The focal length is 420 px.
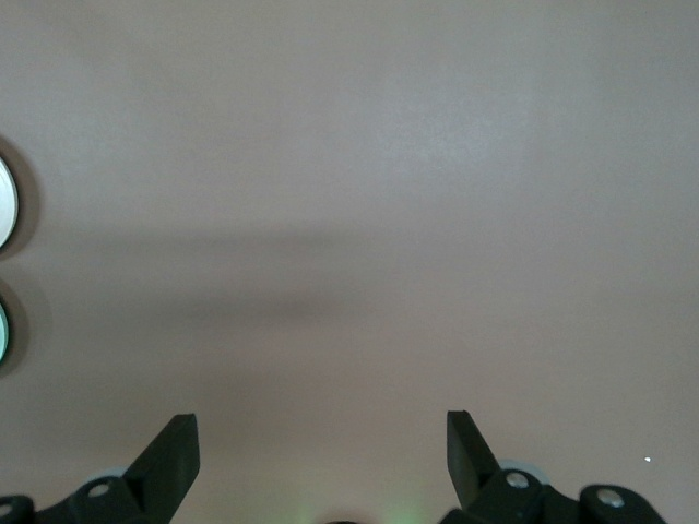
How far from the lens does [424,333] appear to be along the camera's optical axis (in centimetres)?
61.7

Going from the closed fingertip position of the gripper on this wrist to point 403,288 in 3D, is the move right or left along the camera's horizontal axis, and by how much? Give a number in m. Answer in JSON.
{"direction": "right", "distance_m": 0.084}

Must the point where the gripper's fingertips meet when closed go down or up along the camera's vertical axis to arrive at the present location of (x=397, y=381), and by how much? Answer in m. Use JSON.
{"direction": "down", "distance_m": 0.117}

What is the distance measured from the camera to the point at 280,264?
604 mm

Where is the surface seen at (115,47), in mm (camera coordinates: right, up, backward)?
(-315, 288, -557)

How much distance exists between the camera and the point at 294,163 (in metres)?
0.58

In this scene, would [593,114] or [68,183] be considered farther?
[68,183]

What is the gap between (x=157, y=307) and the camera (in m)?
0.62

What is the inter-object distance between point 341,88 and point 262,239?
0.23m

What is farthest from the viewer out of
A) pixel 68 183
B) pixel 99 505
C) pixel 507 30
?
pixel 68 183

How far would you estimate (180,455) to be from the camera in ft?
0.44

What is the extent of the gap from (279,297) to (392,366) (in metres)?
0.20

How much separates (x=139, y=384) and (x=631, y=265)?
0.75 metres

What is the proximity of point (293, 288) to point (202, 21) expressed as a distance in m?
0.38

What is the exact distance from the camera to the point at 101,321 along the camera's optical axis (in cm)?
63.1

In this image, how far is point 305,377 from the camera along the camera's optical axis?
63.6 cm

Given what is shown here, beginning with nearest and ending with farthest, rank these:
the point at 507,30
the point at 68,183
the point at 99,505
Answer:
the point at 99,505
the point at 507,30
the point at 68,183

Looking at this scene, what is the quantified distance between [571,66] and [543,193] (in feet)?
0.54

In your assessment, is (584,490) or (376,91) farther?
(376,91)

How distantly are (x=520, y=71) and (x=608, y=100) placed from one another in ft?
0.40

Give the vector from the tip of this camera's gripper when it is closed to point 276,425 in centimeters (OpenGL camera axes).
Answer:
(-10.6, -19.1, -48.9)

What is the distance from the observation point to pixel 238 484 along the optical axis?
676mm

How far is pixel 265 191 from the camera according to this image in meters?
0.59

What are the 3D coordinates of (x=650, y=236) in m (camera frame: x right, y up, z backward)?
(0.413, 0.038, -0.579)

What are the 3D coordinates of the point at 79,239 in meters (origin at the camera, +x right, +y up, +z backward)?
(-0.396, 0.035, -0.608)

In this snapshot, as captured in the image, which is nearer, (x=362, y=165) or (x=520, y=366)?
(x=362, y=165)

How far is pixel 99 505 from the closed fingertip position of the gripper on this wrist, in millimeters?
82
